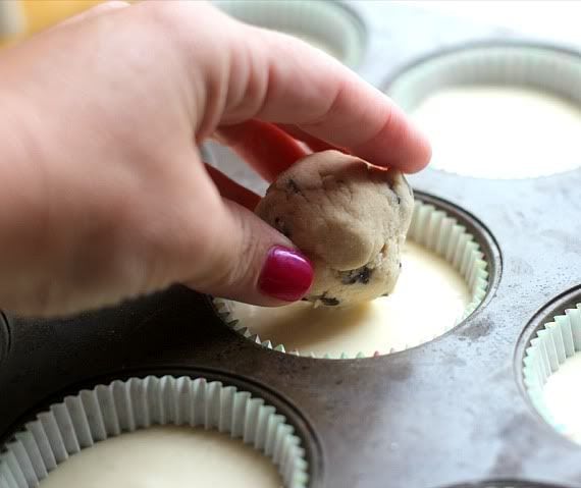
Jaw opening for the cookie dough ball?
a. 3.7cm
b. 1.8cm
a
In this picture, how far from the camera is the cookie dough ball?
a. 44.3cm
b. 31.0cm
b
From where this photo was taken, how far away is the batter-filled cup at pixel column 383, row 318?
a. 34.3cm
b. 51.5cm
a
